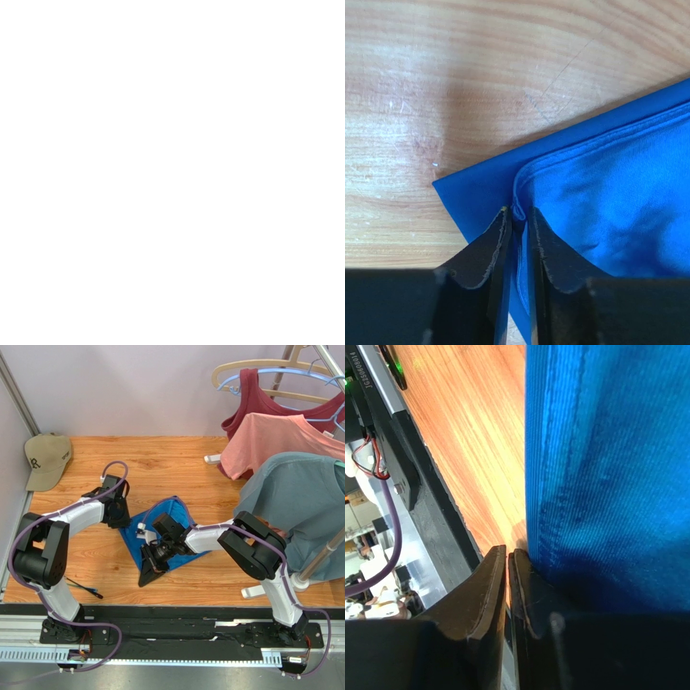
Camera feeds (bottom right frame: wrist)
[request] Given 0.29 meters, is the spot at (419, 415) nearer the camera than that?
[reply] yep
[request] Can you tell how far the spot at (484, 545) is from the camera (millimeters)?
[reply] It's 196 millimeters away.
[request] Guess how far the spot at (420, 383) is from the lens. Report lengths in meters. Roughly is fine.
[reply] I'd say 0.18 meters.
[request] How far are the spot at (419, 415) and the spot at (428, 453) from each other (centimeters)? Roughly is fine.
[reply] Close to 6 centimeters.
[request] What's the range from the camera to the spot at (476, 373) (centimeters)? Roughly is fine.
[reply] Approximately 12 centimeters.
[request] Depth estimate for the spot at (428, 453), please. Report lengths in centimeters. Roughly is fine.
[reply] 26 centimeters.
